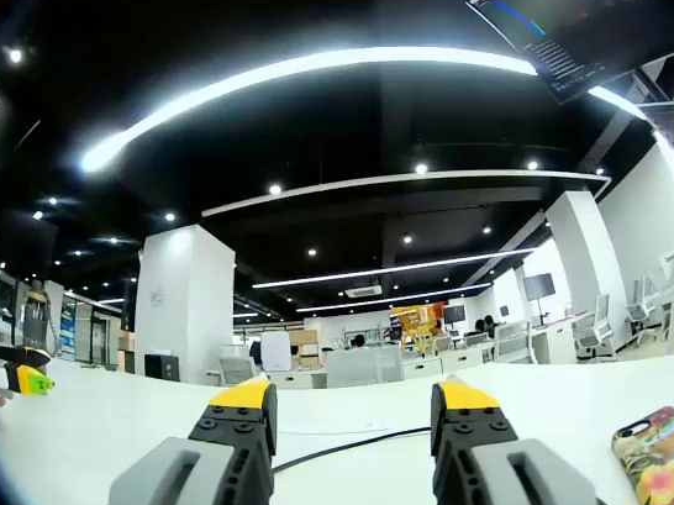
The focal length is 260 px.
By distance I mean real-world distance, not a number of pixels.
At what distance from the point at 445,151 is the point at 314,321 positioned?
4405 mm

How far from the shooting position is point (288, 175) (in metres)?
3.07

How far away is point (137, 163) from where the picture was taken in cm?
238.1

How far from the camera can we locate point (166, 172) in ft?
8.68

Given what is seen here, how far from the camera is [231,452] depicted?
0.08 metres

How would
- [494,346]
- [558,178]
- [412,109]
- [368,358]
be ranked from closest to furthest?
[368,358], [494,346], [412,109], [558,178]

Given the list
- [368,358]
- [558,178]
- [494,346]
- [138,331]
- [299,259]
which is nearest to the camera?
[368,358]

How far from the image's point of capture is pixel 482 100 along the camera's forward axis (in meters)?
2.02

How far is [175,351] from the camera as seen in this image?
7.687 ft

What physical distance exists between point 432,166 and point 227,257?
305.6 cm

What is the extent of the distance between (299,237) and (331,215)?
40.64 inches

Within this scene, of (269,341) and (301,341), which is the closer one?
(269,341)

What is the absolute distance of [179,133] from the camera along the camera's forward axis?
220.5cm

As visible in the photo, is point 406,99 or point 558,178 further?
point 558,178

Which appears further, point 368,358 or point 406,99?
point 406,99

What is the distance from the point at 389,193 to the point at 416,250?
2.11 m

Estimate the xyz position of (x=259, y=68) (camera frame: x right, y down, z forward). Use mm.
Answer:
(-522, -1202, 1342)

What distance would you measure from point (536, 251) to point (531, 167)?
147.89 inches

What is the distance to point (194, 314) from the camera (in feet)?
8.54

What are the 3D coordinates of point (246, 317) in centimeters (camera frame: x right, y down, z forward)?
(-208.7, 148.3, 559.3)

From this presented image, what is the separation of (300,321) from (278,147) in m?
3.95

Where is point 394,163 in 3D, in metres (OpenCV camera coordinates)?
(0.676, -1.067, 2.940)

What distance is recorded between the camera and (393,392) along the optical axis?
695mm
